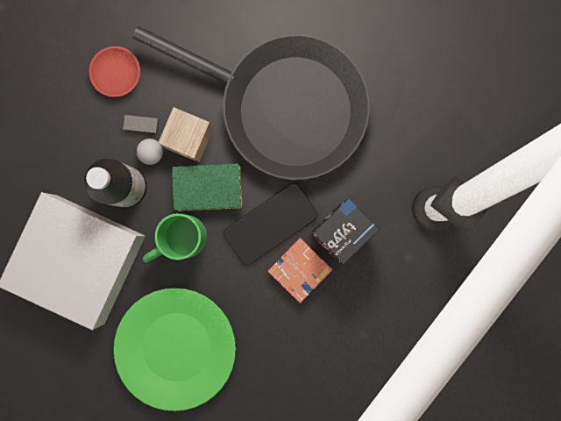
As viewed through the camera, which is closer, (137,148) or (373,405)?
(373,405)

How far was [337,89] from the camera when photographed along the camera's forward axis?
42.76 inches

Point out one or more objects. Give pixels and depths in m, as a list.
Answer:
- ball (149, 151): 1.044 m
- bottle (115, 183): 0.937 m

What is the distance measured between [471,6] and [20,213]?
846 mm

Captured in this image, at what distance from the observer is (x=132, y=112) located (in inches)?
42.86

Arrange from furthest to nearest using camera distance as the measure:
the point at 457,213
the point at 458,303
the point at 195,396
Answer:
the point at 195,396 → the point at 457,213 → the point at 458,303

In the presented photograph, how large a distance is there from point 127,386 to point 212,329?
16.6 cm

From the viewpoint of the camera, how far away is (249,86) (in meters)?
1.09

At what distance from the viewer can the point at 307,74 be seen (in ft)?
3.57

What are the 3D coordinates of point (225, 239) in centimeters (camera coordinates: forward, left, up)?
(108.0, 9.3, -5.0)

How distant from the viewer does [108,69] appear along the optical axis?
1.09 meters

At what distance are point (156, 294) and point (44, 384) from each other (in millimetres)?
246

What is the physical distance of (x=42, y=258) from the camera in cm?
100.8

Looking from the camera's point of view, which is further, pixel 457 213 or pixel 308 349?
pixel 308 349

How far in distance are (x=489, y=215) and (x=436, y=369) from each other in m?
0.55

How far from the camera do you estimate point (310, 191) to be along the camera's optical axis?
1084 mm

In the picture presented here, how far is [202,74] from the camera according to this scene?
3.580 ft

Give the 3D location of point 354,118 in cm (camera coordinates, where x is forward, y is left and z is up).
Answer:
(107.2, -12.4, 15.4)
